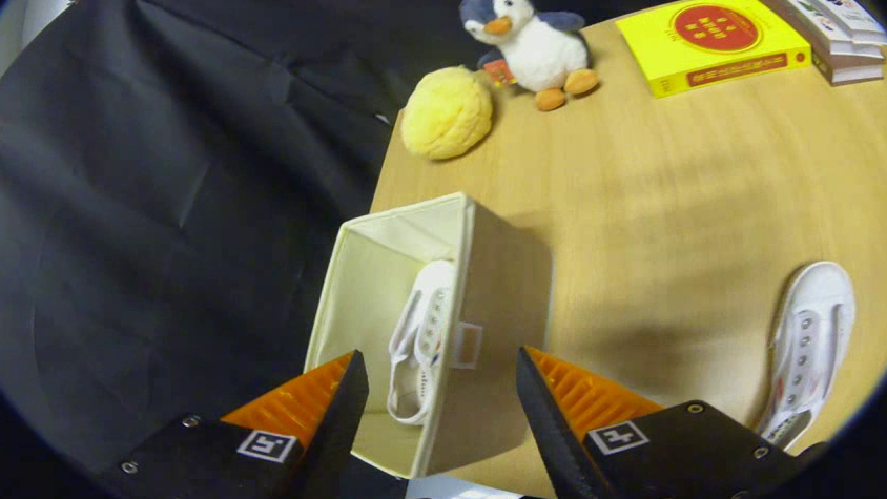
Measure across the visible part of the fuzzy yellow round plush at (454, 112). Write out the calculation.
True size ≈ 13.5 cm
Edge pixels: (404, 112), (491, 112)
Size in pixels = 491 - 404 = 87 px
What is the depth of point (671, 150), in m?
0.321
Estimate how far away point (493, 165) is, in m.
0.510
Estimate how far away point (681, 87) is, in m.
0.322
